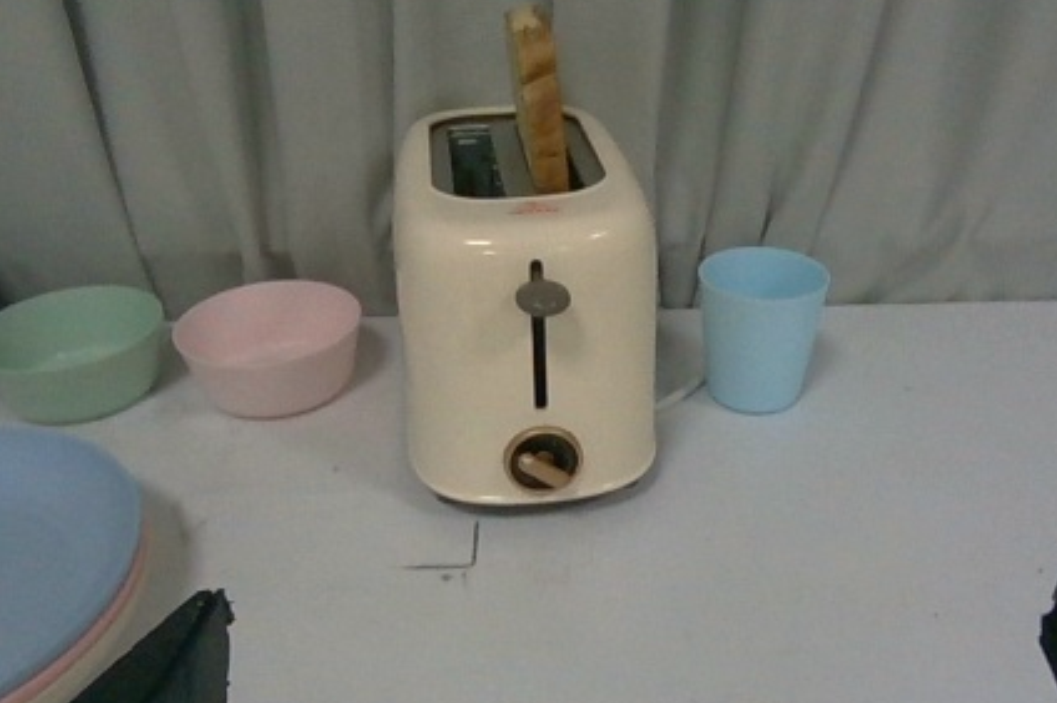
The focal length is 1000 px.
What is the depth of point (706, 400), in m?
0.621
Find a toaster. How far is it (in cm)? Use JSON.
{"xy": [524, 287], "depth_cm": 44.1}
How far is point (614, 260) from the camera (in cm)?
46.1
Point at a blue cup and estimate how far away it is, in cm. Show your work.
Position in the image: (761, 342)
Edges: (764, 248), (764, 412)
Size in the image = 412 - 248 = 164 px
True size ≈ 10.3 cm
Depth = focal length · true size / size in the image = 1000 · 10.3 / 164 = 62.8 cm
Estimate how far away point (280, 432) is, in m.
0.600
